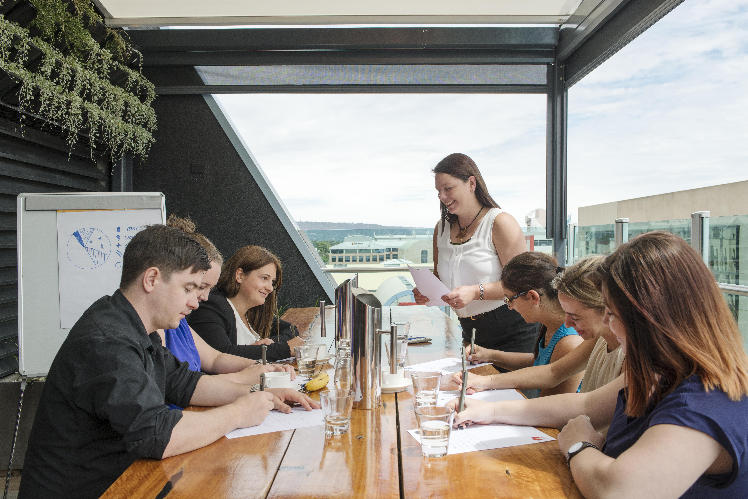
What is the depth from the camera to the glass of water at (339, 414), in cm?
120.2
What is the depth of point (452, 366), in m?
1.891
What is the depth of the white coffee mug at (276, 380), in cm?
154.9
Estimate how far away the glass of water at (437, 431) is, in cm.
109.0
